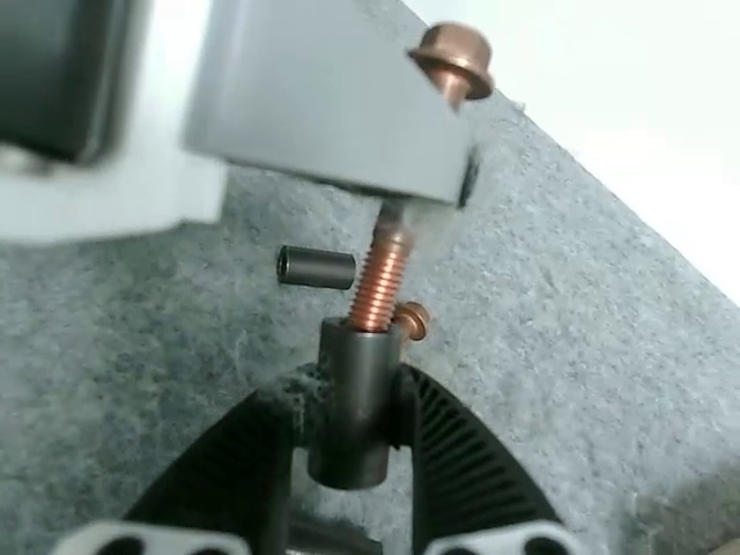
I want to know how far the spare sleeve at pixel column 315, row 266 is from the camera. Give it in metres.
0.230
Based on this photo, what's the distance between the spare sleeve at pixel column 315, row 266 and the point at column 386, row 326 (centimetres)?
11.9
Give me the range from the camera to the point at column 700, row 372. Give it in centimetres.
32.4
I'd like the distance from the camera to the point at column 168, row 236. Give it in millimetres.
221
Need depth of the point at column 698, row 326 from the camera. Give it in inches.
14.0
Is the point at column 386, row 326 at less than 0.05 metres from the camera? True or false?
False.
